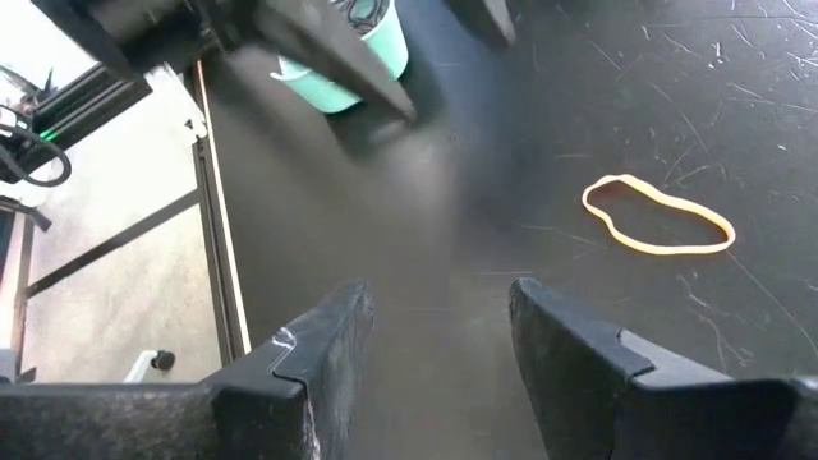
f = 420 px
> Is the light teal basket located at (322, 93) positioned to the left or right of the gripper in this frame?
left
> Forward distance along the tool axis, fingertips to the light teal basket?
0.235 metres
> Gripper frame: the light teal basket's up/down offset from the tool axis?
up 0.040 metres
